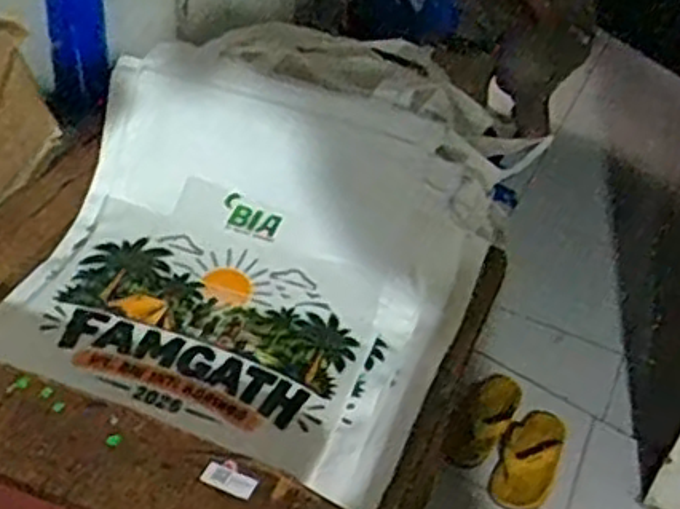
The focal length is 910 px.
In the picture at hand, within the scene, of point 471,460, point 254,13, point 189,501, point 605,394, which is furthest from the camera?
point 605,394

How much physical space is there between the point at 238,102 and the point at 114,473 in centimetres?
43.3

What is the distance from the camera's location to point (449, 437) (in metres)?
1.788

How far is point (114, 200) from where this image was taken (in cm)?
90.0

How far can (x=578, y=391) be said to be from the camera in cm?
204.3

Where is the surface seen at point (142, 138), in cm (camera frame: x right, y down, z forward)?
(-19.6, -11.6, 90.4)

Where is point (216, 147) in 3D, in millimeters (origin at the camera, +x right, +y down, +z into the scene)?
(-121, -105, 892)

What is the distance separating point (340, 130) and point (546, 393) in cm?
132.0

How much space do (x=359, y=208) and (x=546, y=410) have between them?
128.5cm

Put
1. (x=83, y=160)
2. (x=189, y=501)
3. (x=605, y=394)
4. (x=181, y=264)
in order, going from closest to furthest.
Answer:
(x=189, y=501)
(x=181, y=264)
(x=83, y=160)
(x=605, y=394)

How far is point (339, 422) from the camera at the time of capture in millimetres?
763

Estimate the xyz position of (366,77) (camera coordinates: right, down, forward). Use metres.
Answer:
(0.029, -0.196, 1.001)

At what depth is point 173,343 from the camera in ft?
2.683

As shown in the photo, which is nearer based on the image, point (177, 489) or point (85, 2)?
point (177, 489)

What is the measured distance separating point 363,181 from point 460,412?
3.602 ft

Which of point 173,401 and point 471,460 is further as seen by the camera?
point 471,460

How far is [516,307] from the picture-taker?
2.053m

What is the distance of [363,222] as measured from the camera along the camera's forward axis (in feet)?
2.817

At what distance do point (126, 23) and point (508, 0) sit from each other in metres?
1.583

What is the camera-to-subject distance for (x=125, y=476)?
558mm

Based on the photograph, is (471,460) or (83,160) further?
(471,460)

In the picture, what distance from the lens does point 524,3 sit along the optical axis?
2.453 meters

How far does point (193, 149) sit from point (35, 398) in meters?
0.363
